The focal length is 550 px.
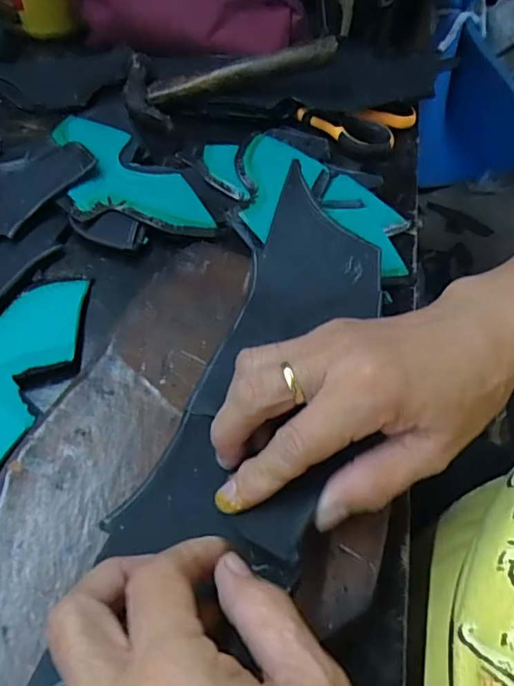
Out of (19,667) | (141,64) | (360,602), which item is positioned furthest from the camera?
(141,64)

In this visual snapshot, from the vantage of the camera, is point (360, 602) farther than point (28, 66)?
No

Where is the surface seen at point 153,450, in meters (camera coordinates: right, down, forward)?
(-0.051, 0.053, 0.268)

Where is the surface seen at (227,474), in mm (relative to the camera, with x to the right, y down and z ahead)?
(-14, 62, 259)

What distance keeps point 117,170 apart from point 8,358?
0.573 feet

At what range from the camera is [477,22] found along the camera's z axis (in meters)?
1.468

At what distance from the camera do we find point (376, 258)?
0.345 m

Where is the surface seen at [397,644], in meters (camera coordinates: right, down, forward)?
(0.063, 0.134, 0.243)

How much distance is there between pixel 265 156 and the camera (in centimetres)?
42.3

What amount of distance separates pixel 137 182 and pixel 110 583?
29.7cm

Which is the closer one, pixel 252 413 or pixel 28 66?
pixel 252 413

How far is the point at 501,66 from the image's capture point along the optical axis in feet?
5.202

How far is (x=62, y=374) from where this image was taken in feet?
1.041

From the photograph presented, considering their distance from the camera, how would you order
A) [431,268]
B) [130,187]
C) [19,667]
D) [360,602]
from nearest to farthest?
1. [19,667]
2. [360,602]
3. [130,187]
4. [431,268]

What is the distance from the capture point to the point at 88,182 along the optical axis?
391 millimetres

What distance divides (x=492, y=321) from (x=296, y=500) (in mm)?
120

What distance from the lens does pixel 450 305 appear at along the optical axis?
0.845 feet

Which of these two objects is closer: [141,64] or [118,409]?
[118,409]

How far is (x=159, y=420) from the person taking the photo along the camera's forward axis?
0.917 feet

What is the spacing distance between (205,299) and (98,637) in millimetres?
207

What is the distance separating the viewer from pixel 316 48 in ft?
1.504

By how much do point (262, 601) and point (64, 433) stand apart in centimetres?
13.7

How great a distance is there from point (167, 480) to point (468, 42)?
1627 millimetres
